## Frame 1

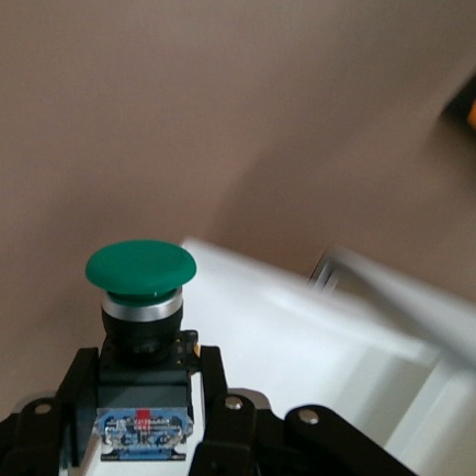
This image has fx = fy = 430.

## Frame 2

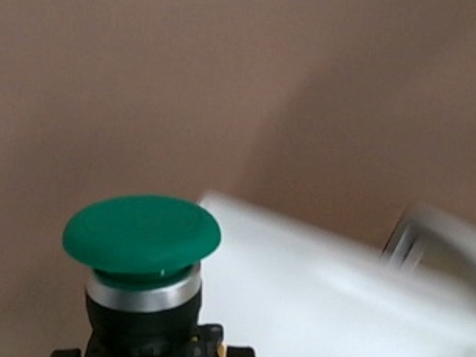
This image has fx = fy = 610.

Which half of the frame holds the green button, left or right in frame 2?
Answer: Left.
